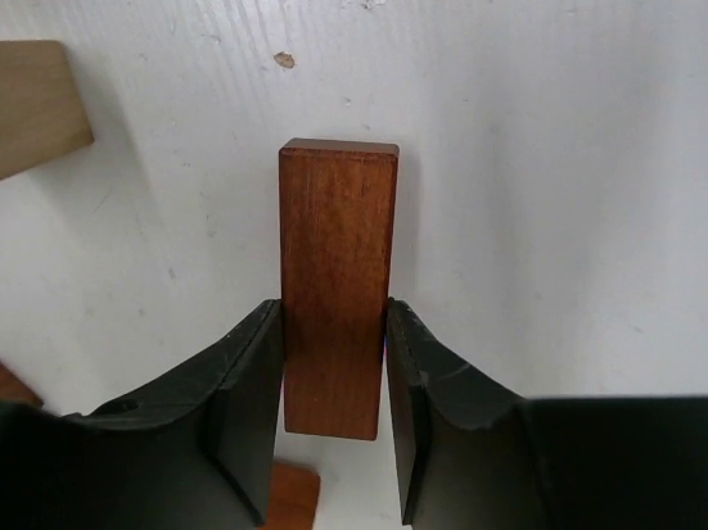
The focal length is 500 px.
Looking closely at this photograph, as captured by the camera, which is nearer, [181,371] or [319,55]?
[181,371]

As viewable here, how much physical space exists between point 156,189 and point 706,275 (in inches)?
6.92

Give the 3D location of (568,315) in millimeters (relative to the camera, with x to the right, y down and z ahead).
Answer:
(71, 17, 167)

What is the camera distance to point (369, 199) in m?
0.122

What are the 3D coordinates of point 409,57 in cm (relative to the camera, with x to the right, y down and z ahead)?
(1.5, -5.7, 13.6)

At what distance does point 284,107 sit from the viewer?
14.3cm

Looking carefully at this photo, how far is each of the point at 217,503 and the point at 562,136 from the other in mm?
127

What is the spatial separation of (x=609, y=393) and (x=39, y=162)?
193mm

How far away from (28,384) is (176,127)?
120 mm

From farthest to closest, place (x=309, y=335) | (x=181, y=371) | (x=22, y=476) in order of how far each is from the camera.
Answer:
(x=309, y=335) > (x=181, y=371) > (x=22, y=476)

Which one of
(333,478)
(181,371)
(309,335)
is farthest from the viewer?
(333,478)

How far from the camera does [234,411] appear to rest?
87 mm

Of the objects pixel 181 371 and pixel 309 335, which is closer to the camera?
pixel 181 371

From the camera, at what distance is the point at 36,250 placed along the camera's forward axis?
0.167 meters

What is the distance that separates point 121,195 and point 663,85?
0.162m

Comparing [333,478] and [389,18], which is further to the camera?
[333,478]

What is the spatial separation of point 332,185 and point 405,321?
3.7 centimetres

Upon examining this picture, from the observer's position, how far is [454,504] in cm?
6.1

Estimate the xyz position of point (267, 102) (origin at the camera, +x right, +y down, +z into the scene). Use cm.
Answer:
(-2.5, -4.7, 14.3)

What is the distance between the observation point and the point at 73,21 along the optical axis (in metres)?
0.136

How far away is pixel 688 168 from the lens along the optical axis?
14.5cm

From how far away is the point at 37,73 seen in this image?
12.7 centimetres

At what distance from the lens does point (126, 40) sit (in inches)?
5.42
